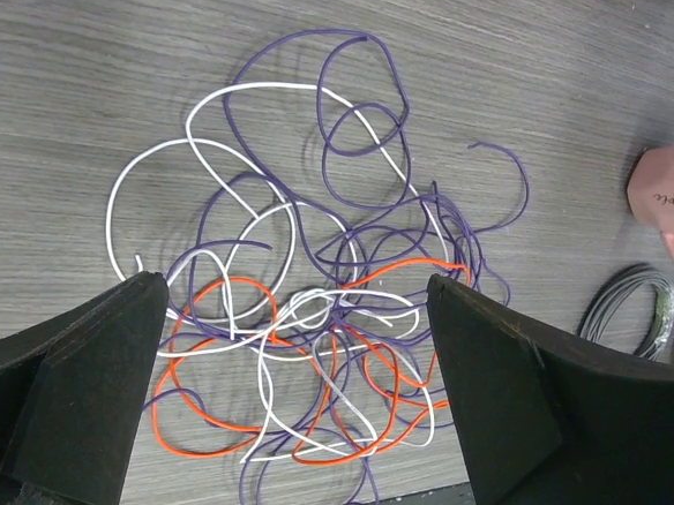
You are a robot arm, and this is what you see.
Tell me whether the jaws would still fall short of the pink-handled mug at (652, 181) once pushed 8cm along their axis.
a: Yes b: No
a
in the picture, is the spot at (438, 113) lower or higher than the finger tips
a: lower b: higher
b
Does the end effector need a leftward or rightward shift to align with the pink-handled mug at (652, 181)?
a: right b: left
a
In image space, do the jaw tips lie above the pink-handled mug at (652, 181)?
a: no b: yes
a
